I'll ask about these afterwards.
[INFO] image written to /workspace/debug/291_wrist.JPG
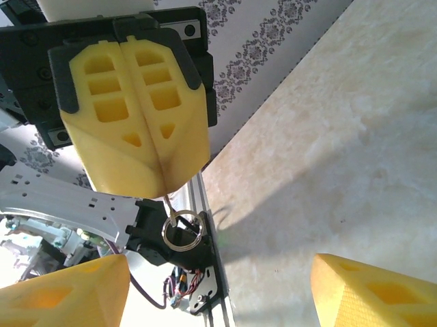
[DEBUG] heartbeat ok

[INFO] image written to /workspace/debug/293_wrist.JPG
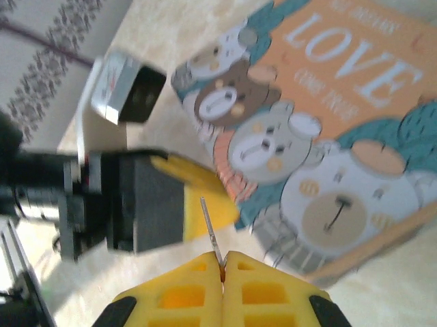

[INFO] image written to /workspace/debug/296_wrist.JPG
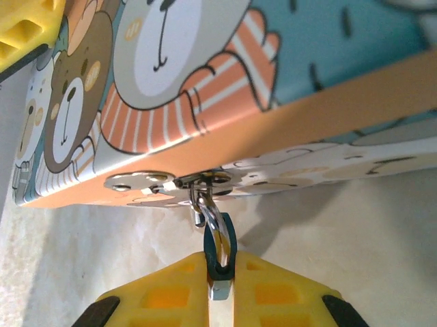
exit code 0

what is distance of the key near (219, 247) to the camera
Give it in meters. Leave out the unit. 0.087
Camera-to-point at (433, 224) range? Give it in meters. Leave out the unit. 0.075
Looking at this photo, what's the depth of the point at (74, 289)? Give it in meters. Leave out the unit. 0.225
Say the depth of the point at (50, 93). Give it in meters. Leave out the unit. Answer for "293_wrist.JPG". 0.623
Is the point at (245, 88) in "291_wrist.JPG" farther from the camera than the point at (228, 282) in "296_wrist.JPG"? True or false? true
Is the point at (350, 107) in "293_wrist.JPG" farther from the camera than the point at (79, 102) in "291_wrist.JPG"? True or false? true
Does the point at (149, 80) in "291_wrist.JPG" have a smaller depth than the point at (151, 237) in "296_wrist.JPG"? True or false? true
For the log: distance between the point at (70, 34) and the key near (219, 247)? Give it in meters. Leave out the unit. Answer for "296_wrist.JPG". 0.087
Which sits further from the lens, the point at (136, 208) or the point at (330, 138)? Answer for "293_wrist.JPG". point at (136, 208)
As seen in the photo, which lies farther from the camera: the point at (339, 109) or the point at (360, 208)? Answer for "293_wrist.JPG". point at (339, 109)
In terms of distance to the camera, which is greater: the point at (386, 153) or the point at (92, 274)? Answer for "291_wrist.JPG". point at (386, 153)
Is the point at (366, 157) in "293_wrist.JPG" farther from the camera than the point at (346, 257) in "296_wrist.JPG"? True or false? true
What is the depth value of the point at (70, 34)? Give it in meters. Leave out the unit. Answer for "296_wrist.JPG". 0.089
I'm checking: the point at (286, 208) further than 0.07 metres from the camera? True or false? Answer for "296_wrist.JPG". true
